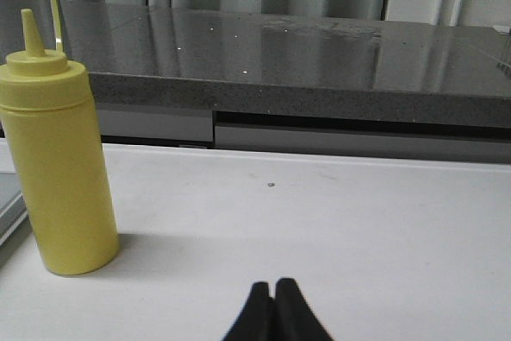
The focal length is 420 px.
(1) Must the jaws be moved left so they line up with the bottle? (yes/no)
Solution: yes
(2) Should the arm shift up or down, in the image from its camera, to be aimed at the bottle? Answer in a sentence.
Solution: Go up to aim at the bottle.
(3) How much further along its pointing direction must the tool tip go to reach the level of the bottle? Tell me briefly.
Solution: About 18.9 centimeters, forward only.
